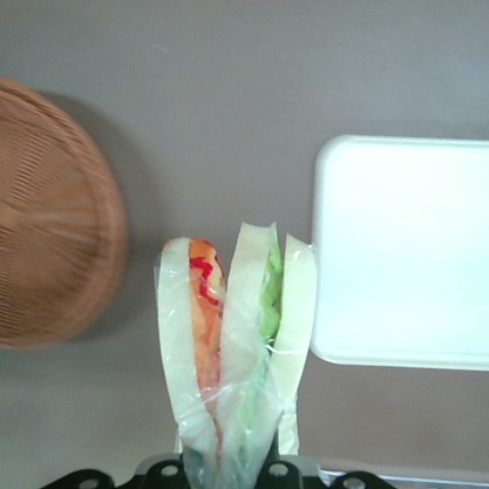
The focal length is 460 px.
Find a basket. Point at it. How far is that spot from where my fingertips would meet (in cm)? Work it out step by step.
Where the fingertips would meet: pixel (239, 433), depth ~ 16.3 cm
Basket: pixel (9, 223), depth ~ 52.8 cm
Ahead = object depth - fingertip depth = 52.8 - 16.3 = 36.5 cm
Right of the fingertips ~ -29.5 cm
Down from the fingertips ~ -12.7 cm
Total distance = sqrt(ahead**2 + right**2 + down**2) = sqrt(36.5**2 + (-29.5)**2 + (-12.7)**2) = 48.6 cm
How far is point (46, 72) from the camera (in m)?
0.487
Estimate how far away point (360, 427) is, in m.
0.589
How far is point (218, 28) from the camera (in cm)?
46.6
